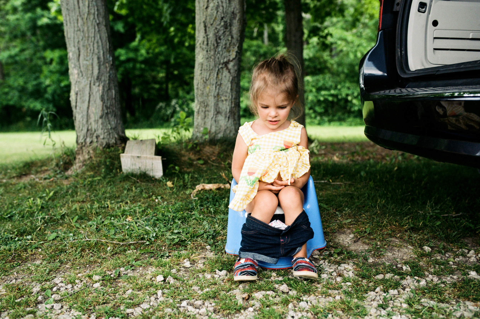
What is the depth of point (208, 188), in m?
3.059
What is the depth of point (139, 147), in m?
3.445
